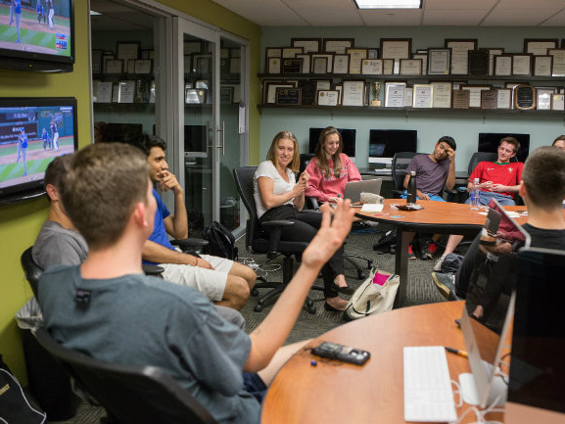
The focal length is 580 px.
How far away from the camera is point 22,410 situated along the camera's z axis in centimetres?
235

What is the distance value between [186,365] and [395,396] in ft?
1.57

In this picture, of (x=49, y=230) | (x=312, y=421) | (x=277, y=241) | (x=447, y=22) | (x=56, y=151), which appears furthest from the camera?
(x=447, y=22)

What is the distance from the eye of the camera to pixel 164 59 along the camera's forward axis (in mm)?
4570

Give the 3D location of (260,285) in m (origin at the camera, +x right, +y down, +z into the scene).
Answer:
(-0.15, 0.52, 4.13)

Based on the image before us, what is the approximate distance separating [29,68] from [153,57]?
9.35 ft

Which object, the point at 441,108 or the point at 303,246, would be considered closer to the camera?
the point at 303,246

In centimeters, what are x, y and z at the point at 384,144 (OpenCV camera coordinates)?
(117, -78, 663)

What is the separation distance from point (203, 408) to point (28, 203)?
200 centimetres

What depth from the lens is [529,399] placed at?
103 cm

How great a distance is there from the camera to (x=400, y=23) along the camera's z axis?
21.1 feet

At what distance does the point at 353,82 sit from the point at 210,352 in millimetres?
5918

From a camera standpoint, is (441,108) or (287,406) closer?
(287,406)

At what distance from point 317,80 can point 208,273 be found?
4422 millimetres

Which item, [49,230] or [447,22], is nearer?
[49,230]

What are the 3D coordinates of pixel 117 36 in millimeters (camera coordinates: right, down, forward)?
(-1572, -1665, 5495)

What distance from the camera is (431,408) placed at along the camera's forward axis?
4.01ft

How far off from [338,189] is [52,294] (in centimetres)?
395

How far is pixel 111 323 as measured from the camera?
43.7 inches

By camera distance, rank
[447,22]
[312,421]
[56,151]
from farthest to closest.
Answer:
[447,22] → [56,151] → [312,421]

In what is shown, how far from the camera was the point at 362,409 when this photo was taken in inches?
48.7

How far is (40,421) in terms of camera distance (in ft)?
7.85

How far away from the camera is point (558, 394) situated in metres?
1.02
